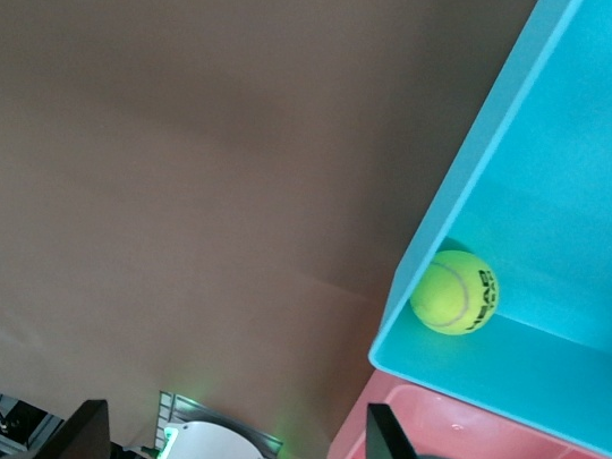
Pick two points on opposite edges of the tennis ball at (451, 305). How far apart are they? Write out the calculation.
Actual size: about 6.4 cm
Endpoints: (436, 332), (478, 259)
Size in the image = sqrt((478 - 436)^2 + (332 - 259)^2) = 84 px
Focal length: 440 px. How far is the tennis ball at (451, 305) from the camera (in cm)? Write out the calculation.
Distance from the camera = focal length * actual size / size in the image = 440 * 6.4 / 84 = 33.5 cm
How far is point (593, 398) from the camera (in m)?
0.34
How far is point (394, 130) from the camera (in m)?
0.32
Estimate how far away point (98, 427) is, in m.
0.14
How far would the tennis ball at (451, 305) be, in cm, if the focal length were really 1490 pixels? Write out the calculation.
Distance from the camera = focal length * actual size / size in the image = 1490 * 6.4 / 84 = 113.5 cm
